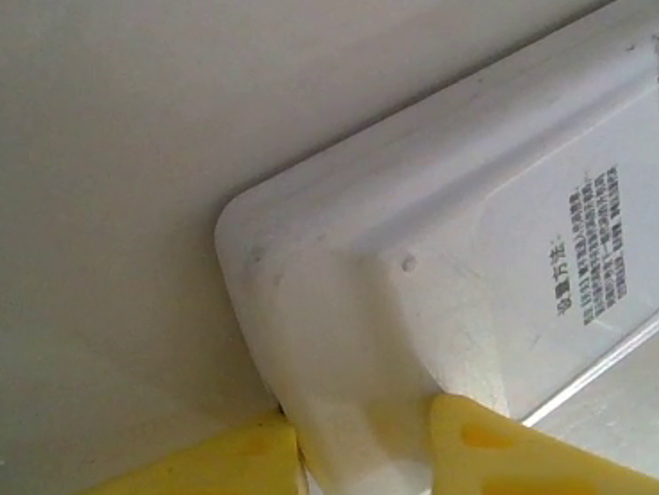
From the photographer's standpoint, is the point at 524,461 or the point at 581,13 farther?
the point at 581,13

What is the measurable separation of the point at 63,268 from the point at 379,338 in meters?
0.035

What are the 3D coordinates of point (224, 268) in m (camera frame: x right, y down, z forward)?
(-0.012, 0.002, 0.082)

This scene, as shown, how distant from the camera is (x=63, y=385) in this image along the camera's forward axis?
0.082 m

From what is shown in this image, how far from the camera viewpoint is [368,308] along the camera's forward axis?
80 mm

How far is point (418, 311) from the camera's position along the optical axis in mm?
82

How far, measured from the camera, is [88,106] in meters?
0.070

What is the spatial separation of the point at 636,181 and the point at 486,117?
0.090ft

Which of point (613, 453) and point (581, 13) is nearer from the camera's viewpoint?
point (581, 13)

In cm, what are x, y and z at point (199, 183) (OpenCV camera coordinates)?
(-1.5, -0.7, 7.9)

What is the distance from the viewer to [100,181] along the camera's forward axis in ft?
0.241

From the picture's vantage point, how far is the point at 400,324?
0.081 meters

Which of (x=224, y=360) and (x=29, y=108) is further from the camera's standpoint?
(x=224, y=360)

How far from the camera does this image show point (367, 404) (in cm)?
8.6

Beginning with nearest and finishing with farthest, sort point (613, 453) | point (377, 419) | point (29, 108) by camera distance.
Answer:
1. point (29, 108)
2. point (377, 419)
3. point (613, 453)

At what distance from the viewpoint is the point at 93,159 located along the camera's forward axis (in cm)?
7.2

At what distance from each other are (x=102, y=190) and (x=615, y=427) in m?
0.124

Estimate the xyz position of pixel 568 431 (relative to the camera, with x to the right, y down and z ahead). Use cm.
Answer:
(4.8, 3.7, 14.2)

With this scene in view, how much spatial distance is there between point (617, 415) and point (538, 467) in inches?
3.38

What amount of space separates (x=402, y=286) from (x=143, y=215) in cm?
3.0

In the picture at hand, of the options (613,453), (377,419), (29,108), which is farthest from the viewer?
(613,453)

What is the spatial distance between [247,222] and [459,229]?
0.024 meters

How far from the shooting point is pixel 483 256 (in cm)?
8.4
